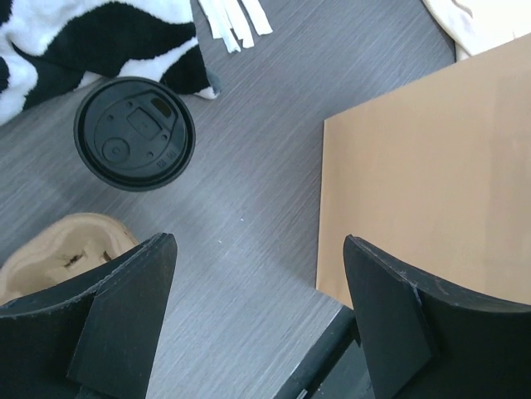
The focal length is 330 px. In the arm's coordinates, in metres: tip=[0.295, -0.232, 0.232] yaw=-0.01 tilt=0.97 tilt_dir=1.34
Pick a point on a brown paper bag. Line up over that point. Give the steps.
Brown paper bag: at (426, 164)
Going straight down, the gripper lands at: (200, 229)
Gap right in the image ≈ 0.148 m
Gap up in the image ≈ 0.051 m
Image right, in the arm's axes = (cos(yaw), sin(yaw)) = (cos(-0.01), sin(-0.01)) = (1.000, -0.010)
Image up, in the arm's axes = (-sin(yaw), cos(yaw)) = (0.010, 1.000)
Move = gap right × image right + gap up × image up = 0.148 × (1.000, -0.010) + 0.051 × (0.010, 1.000) = (0.149, 0.050) m
New position = tip + move = (0.295, -0.232) + (0.149, 0.050) = (0.444, -0.182) m
Distance to move = √(0.149² + 0.050²) = 0.157 m
Lined up to begin with (within 0.02 m)? 0.157 ≥ 0.02, so no
